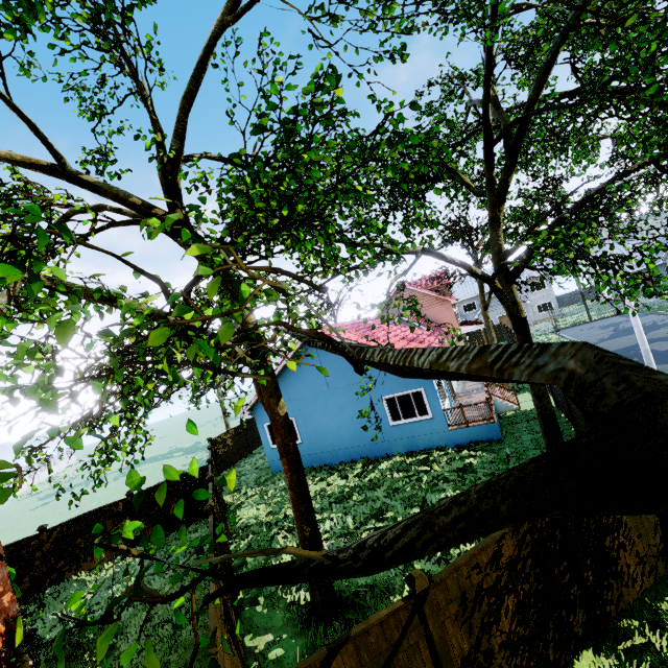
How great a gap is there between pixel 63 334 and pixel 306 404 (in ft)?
53.0

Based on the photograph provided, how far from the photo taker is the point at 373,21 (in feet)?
21.5

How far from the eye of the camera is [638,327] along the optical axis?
13461 mm

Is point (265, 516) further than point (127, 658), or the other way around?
point (265, 516)

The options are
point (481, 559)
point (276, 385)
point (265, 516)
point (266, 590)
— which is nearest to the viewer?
point (481, 559)

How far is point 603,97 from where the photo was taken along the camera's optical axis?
7977 mm

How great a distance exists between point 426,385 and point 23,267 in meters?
14.6

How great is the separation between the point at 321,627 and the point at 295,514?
8.13 feet

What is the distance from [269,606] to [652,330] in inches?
1205

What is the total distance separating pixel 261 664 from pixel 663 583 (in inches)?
318

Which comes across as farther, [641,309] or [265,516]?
[641,309]

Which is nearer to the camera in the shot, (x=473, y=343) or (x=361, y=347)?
(x=361, y=347)

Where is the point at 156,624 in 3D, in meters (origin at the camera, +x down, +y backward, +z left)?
(8.09, -9.30, 4.95)

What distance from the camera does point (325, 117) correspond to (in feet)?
11.6

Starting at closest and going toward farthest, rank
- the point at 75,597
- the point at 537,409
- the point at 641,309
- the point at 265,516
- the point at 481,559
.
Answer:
the point at 75,597 → the point at 481,559 → the point at 537,409 → the point at 265,516 → the point at 641,309

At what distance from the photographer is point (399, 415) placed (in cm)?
1555

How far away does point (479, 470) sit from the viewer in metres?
11.9

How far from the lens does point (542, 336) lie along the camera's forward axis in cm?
3562

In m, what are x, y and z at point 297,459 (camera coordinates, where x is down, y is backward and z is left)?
(2.84, -7.55, 0.81)

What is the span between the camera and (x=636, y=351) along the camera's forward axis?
824 inches

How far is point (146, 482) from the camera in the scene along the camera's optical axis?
26.1 metres

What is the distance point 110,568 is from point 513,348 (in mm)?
18313

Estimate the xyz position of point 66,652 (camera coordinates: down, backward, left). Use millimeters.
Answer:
(8734, -9148, 7333)
